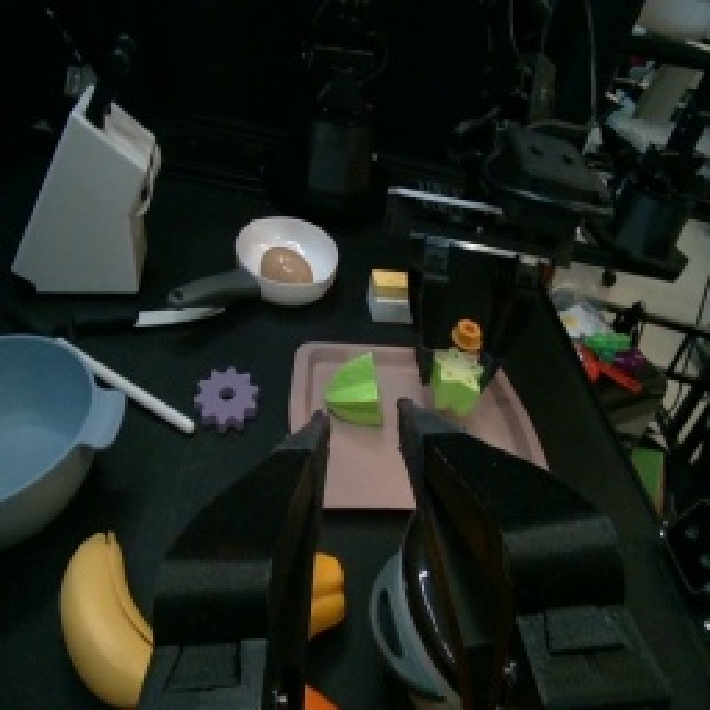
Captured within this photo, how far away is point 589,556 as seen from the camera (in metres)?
0.072

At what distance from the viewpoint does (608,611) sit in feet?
0.233

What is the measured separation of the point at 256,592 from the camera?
0.070m

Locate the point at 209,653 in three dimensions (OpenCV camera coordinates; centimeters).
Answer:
(-2.4, 3.5, 6.9)

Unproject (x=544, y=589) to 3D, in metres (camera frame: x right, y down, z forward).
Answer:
(0.031, 0.028, 0.071)

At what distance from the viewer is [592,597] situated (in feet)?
0.234

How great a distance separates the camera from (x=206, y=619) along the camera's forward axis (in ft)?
0.227

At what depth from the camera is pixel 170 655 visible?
0.226 ft

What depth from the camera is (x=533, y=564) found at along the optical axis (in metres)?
0.071

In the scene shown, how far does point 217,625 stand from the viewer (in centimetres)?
6.9

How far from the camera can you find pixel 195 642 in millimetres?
69
